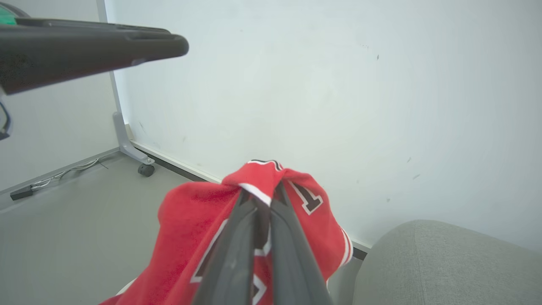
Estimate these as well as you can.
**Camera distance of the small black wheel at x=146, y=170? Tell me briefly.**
Depth: 0.874 m.

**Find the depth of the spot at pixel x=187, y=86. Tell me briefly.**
The depth is 0.711 m.

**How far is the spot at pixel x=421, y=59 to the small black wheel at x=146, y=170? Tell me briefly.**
0.990 m

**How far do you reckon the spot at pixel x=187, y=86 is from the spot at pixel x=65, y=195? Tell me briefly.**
About 0.637 m apart.

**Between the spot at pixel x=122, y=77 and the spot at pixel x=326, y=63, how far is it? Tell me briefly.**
It comes to 0.839 m.

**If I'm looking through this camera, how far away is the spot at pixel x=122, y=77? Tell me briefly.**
Close to 0.833 m.

